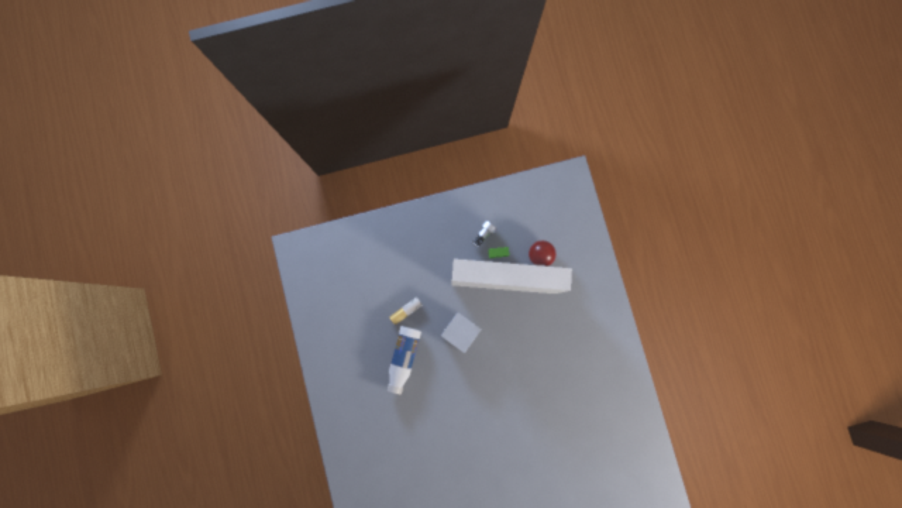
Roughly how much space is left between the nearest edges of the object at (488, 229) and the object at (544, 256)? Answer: around 0.079 meters
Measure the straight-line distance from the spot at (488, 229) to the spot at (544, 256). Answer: around 0.128 meters
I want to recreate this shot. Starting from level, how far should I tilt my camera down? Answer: around 83 deg
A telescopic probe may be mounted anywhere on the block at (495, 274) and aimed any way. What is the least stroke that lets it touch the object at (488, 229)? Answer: around 0.040 meters
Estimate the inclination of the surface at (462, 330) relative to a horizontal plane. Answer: around 0 deg
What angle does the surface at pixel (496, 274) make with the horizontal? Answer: around 0 deg
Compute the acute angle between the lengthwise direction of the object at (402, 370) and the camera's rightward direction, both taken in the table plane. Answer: around 75 deg
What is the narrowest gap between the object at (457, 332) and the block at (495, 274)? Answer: around 0.055 meters
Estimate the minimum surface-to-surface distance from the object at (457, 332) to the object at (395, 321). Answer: around 0.067 meters
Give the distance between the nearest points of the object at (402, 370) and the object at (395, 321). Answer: around 0.011 meters
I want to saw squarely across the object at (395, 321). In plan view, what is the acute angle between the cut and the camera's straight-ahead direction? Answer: around 36 deg
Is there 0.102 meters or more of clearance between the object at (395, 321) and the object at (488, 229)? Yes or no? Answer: yes
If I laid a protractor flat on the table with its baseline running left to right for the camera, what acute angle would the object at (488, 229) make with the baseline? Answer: around 51 deg
